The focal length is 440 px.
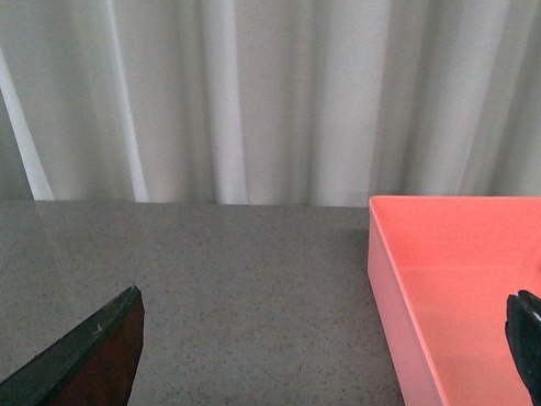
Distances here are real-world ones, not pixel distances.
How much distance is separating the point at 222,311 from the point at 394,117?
38.3 cm

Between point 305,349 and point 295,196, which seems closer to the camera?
point 305,349

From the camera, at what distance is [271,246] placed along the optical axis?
0.609 metres

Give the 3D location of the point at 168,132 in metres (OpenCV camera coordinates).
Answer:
(-0.157, -0.109, 0.676)

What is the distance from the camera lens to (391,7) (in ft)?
1.770

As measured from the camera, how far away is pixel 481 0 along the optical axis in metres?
0.526

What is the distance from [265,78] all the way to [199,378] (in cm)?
39.5

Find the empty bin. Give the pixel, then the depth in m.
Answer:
(477,284), 0.533 m

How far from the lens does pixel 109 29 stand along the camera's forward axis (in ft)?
1.880

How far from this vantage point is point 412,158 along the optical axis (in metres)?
0.704

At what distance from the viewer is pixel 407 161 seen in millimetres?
710

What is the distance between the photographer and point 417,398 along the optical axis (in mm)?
343

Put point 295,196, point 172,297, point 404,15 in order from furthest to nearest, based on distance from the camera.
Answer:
point 295,196 → point 404,15 → point 172,297

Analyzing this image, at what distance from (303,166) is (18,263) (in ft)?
1.427

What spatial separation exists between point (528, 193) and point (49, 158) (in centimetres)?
75.2

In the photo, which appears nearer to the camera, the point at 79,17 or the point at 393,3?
the point at 393,3

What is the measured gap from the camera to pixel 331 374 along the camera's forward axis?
0.424 meters

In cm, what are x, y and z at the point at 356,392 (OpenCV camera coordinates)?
(8.0, 17.8, 40.6)
